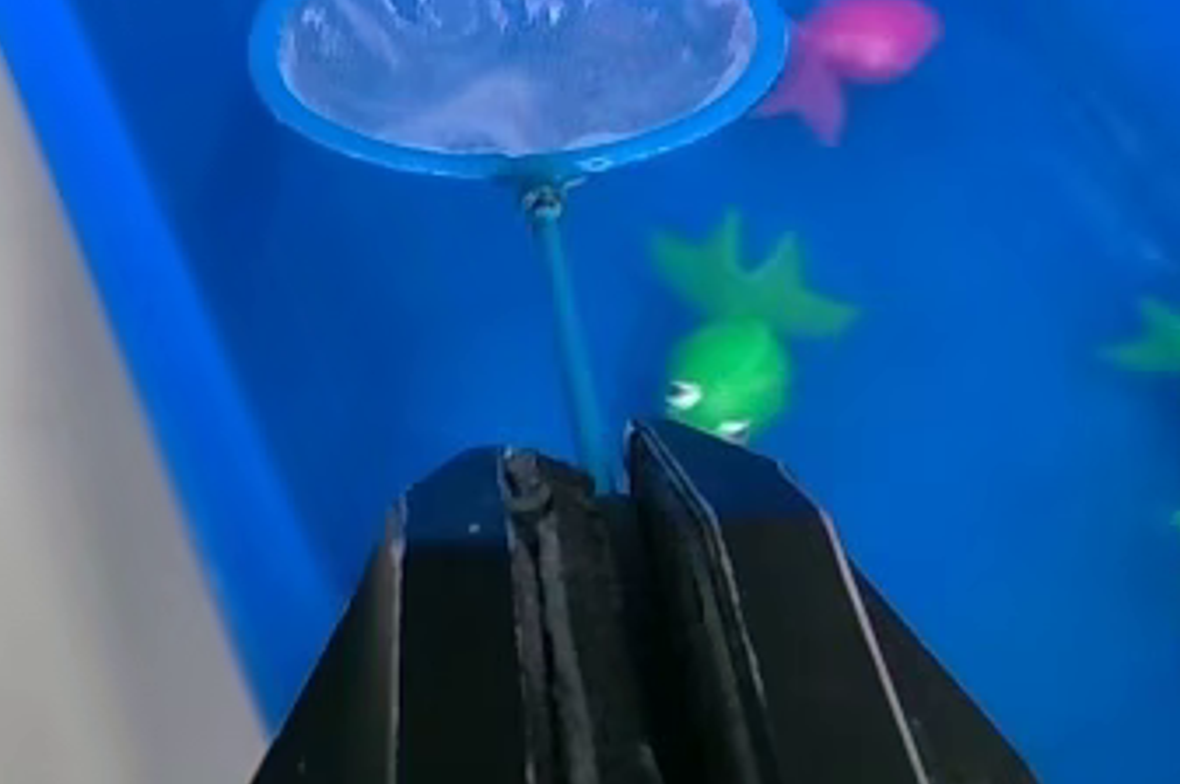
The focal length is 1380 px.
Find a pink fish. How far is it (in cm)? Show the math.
Pixel: (866, 36)
Opposite edges: (802, 20), (864, 81)
Size in the image = sqrt((864 - 802)^2 + (81 - 20)^2) = 87 px
True size: about 1.5 cm
Depth = focal length * true size / size in the image = 1380 * 1.5 / 87 = 23.8 cm
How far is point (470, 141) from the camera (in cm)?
18.3
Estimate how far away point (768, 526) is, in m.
0.073
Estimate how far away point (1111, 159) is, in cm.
23.2
